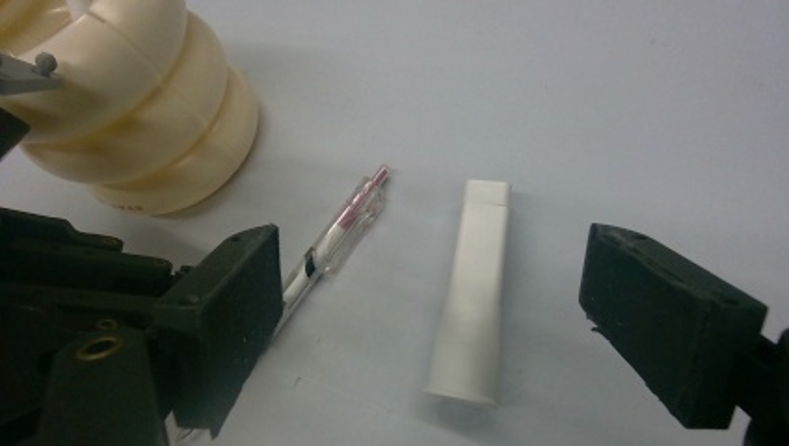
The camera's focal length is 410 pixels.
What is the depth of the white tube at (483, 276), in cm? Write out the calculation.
Physical size: about 8.5 cm
Edge pixels: (459, 398), (502, 183)
Apparent size = sqrt((502 - 459)^2 + (398 - 183)^2) = 219 px
Distance = focal length * physical size / apparent size = 410 * 8.5 / 219 = 15.9 cm
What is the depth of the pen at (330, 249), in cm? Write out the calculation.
Physical size: about 1.5 cm
Edge pixels: (317, 240), (342, 259)
Apparent size = sqrt((342 - 317)^2 + (259 - 240)^2) = 31 px
Distance = focal length * physical size / apparent size = 410 * 1.5 / 31 = 19.8 cm
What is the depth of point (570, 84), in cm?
20.5
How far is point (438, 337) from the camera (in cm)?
14.8
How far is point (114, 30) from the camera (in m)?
0.14
